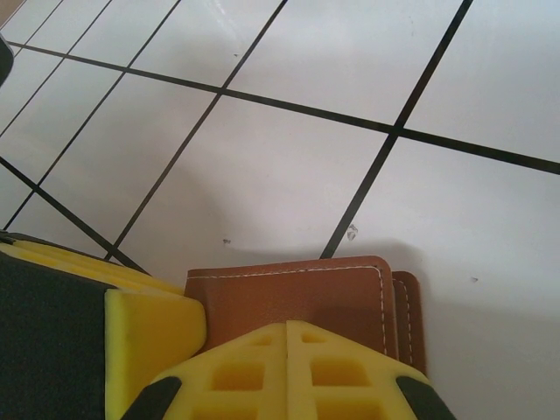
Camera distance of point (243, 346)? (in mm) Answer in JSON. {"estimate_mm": 75}
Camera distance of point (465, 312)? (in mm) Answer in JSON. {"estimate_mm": 98}
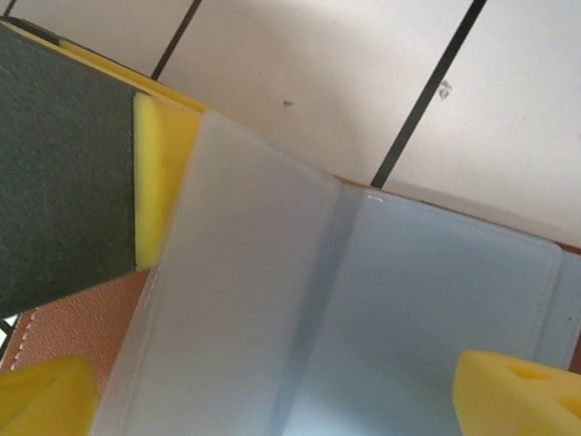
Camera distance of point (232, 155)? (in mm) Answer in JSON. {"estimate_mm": 95}
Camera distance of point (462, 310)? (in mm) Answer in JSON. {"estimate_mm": 122}
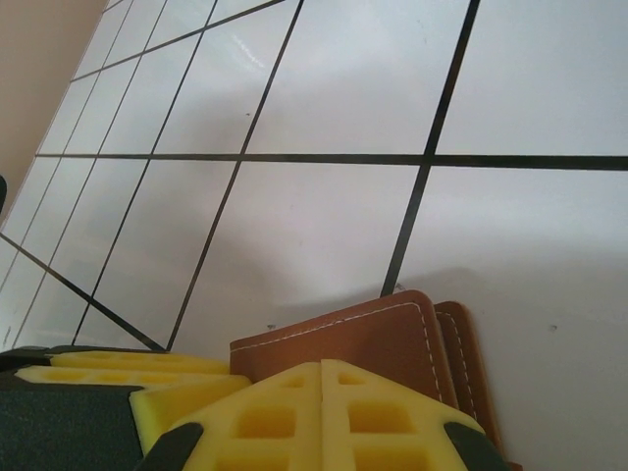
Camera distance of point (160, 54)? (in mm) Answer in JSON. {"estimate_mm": 310}
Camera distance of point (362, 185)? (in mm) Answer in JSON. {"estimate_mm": 138}
